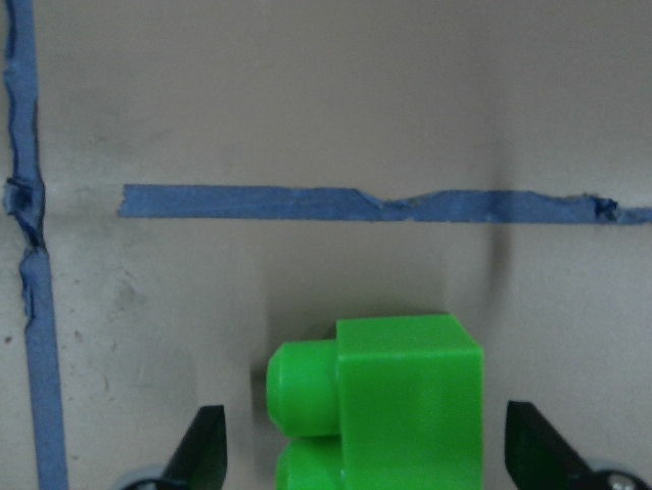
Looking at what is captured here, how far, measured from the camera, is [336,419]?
129 millimetres

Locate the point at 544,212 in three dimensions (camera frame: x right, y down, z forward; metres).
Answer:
(0.068, -0.010, 0.148)

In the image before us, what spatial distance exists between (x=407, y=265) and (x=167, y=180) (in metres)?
0.079

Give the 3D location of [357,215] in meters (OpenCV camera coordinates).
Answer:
(0.010, -0.009, 0.148)

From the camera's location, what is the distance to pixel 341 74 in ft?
0.464

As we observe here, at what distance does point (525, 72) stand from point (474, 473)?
11.5 centimetres

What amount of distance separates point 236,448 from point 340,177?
0.097m

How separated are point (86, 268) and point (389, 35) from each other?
0.386 feet

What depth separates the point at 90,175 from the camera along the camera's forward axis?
0.479ft

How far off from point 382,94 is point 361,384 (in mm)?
84

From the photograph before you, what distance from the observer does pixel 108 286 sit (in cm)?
15.2

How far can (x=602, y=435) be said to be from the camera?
16.1cm

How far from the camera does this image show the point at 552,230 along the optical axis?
149 mm

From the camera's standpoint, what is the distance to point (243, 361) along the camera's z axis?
15.6 cm

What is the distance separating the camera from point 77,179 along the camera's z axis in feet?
0.479

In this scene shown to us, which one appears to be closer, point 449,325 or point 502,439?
point 449,325

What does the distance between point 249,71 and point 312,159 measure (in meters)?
0.032

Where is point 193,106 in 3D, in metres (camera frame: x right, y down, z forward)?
(-0.040, -0.041, 0.143)

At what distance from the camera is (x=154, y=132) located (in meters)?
0.144

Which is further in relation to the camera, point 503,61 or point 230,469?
point 230,469
